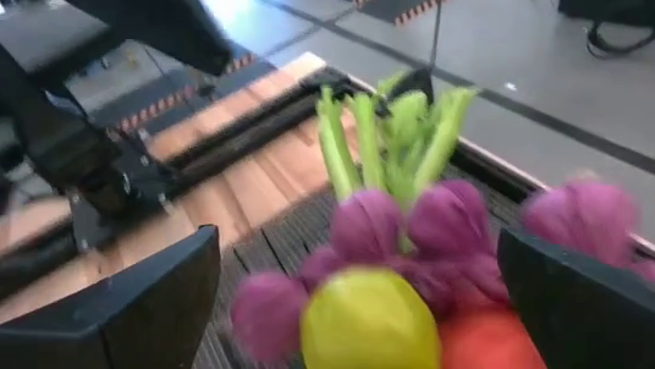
Input: How much farther than the yellow-green fruit at (367, 325) is the leek at (403, 142) from the camera? I need it in m. Digits only.
Output: 0.151
Input: Could you check if point (478, 297) is closer to the camera than 0.14 meters? (yes/no)
Output: no
Input: Can you tell how far point (21, 288) is from the camera? I need it in m. Digits only.
Output: 0.499
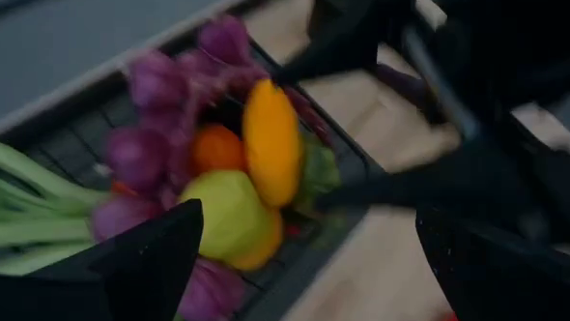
Input: How much farther than point (451, 64) is point (21, 33) from the camera? I need it in m. Digits only.
Output: 0.255
Input: Could you check if the yellow-green fruit at (223, 216) is closer to the camera than 0.4 meters? (yes/no)
Output: yes
Input: Can you tell how far point (514, 249) is from the camera? I need it in m. Digits only.
Output: 0.070
